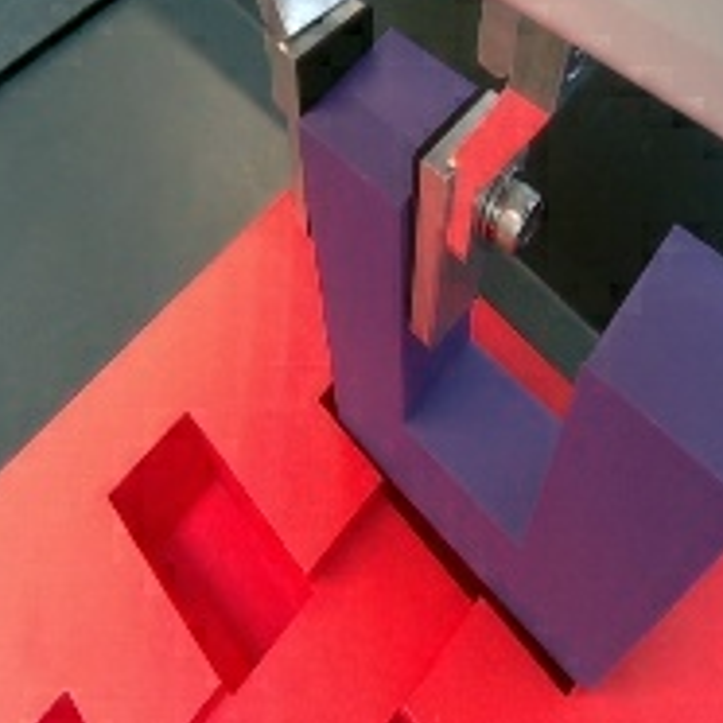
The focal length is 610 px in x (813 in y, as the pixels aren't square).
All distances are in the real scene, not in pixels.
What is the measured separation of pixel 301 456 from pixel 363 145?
0.10 meters

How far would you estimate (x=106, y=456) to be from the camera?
0.668 feet

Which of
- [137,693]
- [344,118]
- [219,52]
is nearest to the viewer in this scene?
[344,118]

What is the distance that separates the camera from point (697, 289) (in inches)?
4.28

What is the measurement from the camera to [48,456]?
204 millimetres

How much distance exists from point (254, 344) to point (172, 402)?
0.107 feet

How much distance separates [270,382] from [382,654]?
0.08 m

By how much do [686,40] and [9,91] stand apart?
392mm

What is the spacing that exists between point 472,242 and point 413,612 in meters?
0.10

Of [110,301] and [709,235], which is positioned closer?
[709,235]

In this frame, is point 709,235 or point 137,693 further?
point 709,235

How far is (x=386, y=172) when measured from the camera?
0.12m

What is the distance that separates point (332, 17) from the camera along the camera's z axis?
0.438ft

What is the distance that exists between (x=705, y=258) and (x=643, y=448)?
30mm

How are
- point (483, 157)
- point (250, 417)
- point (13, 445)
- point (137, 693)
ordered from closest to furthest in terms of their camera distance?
1. point (483, 157)
2. point (137, 693)
3. point (250, 417)
4. point (13, 445)

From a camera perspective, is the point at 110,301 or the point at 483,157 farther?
the point at 110,301

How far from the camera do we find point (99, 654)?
0.18 m

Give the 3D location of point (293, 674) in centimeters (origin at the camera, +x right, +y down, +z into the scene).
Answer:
(-2.1, 7.2, 18.4)

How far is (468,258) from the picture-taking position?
12.2 cm

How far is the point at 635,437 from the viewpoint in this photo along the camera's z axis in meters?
0.10

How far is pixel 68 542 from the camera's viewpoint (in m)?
0.19

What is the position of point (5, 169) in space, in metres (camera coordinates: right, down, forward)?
(-0.197, -0.080, 0.331)

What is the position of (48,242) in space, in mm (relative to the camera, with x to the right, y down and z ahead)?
(-162, -46, 310)
